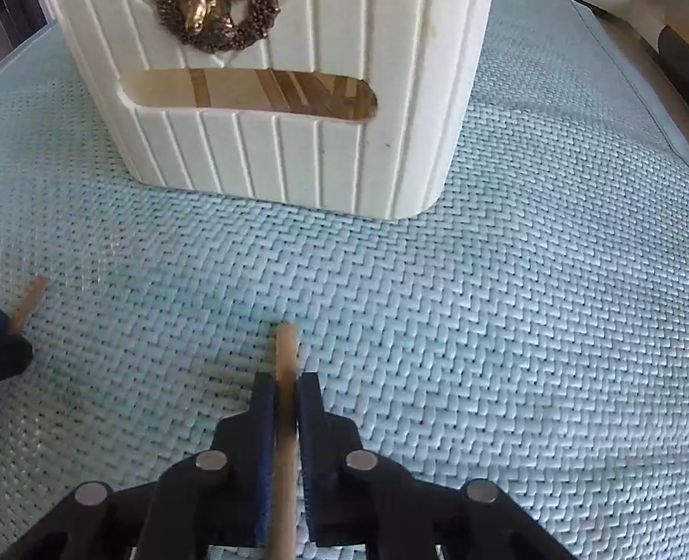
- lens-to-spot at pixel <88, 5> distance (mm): 85
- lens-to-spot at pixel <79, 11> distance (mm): 86
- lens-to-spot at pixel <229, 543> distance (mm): 65
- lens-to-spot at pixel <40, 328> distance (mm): 130
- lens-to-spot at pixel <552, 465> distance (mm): 118
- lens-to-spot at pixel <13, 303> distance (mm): 136
